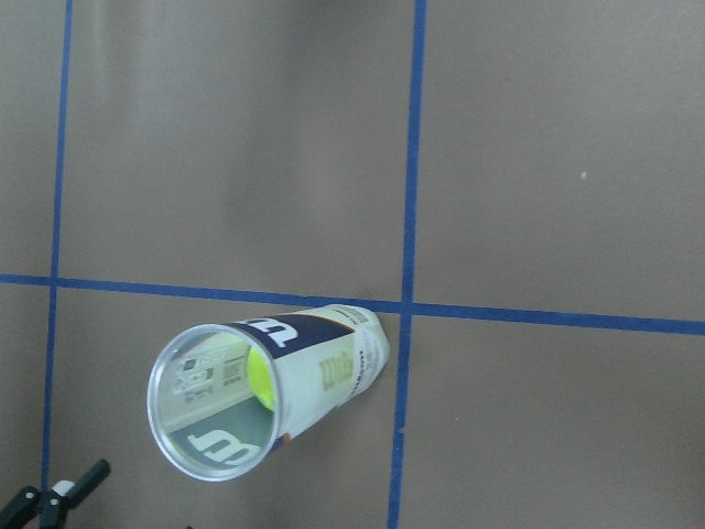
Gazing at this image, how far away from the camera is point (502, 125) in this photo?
422mm

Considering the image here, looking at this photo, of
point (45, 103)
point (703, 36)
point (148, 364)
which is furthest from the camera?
point (45, 103)

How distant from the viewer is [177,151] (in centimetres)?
53.3

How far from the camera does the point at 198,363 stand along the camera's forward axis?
0.33 metres

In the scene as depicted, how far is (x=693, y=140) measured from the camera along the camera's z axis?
1.235 ft

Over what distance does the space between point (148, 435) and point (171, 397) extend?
0.26 metres

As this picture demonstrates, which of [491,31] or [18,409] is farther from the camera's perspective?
[18,409]

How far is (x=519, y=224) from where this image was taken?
1.367 ft

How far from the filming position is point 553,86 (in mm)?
410

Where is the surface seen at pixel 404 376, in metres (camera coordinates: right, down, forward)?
(0.046, 0.100, 0.446)

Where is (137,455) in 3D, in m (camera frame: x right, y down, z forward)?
(-0.230, 0.206, 0.541)

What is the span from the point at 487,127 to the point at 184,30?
33.5 cm

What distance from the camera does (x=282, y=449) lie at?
48.4cm

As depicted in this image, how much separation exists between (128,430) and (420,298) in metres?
0.35

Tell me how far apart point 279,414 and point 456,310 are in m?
0.21

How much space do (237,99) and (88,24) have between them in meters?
0.23

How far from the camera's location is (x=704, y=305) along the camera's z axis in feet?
1.22

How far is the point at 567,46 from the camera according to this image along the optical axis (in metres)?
0.41

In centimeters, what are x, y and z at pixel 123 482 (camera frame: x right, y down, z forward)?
(-24.6, 23.7, 54.7)

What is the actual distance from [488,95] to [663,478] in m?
0.33

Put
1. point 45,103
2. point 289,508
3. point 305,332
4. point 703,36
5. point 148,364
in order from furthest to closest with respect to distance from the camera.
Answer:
point 45,103 → point 148,364 → point 289,508 → point 703,36 → point 305,332

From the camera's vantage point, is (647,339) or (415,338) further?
(415,338)

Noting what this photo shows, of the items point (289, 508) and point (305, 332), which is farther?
point (289, 508)
